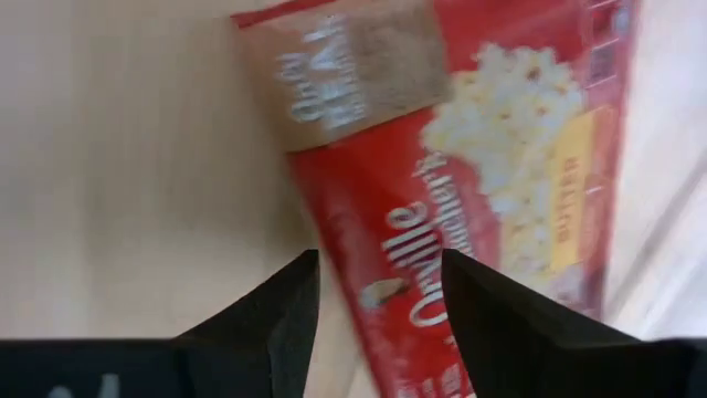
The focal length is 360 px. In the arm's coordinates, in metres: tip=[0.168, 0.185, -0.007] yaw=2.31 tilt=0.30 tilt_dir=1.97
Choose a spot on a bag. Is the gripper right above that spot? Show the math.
Bag: pixel (464, 188)
Where the gripper would land: (378, 250)
Offset right in the picture ~ 0.030 m
Offset up in the picture ~ 0.018 m
Picture right, in the arm's axes = (cos(yaw), sin(yaw)) = (cos(2.31), sin(2.31)) = (-0.674, 0.739)
Picture up, in the arm's axes = (-sin(yaw), cos(yaw)) = (-0.739, -0.674)
Move = offset right * picture right + offset up * picture up = 0.030 * (-0.674, 0.739) + 0.018 * (-0.739, -0.674) = (-0.034, 0.010) m
Goal = tip + move = (0.168, 0.185) + (-0.034, 0.010) = (0.134, 0.195) m
Length of the move = sqrt((-0.034)**2 + 0.010**2) = 0.035 m
Lined up (within 0.02 m)? 0.035 >= 0.02, so no
